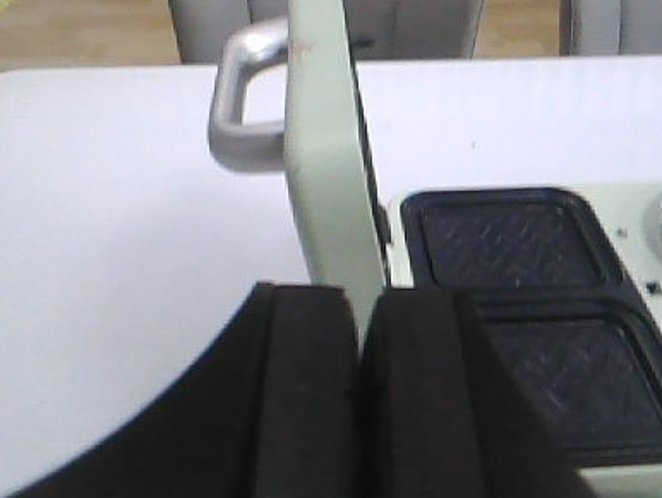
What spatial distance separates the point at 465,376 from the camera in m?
0.093

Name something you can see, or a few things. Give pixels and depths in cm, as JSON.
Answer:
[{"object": "grey handle", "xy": [228, 102], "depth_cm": 39.1}]

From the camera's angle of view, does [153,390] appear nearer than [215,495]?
No

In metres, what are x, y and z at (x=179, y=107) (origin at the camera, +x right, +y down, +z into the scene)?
(-0.154, -0.144, 0.851)

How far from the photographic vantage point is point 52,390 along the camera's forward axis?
0.558 meters

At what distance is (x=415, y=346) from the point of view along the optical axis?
0.321 ft

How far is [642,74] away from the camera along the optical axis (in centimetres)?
89.9

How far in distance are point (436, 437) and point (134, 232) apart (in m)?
0.628

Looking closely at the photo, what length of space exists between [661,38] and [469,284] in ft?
3.400

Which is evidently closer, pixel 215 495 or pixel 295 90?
pixel 215 495

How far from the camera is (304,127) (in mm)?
333

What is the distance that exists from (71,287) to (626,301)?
391mm

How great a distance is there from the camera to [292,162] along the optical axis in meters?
0.321

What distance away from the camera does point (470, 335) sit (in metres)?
0.101

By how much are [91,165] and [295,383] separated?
27.98 inches

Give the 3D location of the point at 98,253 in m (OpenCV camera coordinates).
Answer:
(-0.181, 0.002, 0.669)

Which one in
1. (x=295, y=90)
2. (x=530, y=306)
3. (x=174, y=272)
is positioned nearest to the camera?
(x=295, y=90)

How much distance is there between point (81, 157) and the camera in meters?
0.780
